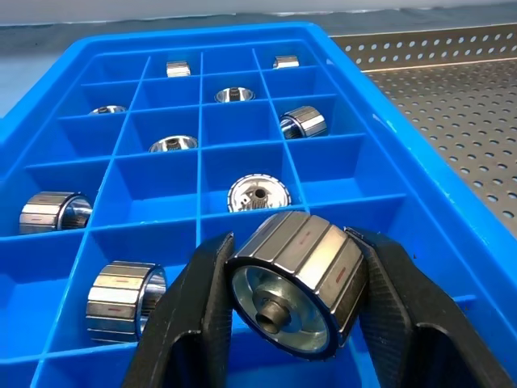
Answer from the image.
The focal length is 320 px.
1. Before I do anything, I need to know how wide the flanged metal roller at 296,278 is.
Just about 1.3 inches.
